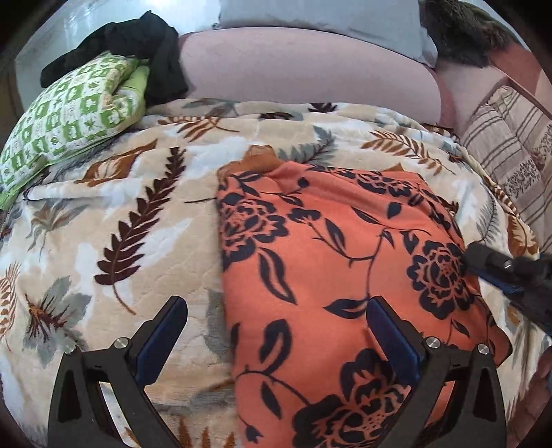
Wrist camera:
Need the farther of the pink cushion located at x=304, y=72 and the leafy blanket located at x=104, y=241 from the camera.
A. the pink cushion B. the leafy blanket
A. the pink cushion
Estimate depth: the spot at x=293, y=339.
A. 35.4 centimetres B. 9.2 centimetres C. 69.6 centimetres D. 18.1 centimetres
B. 9.2 centimetres
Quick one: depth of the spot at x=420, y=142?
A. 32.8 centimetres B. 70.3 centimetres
A. 32.8 centimetres
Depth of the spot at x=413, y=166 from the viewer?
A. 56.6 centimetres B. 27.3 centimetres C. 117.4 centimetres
B. 27.3 centimetres
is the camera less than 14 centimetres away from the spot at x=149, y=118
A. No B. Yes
A. No
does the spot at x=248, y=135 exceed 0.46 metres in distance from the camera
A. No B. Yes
A. No
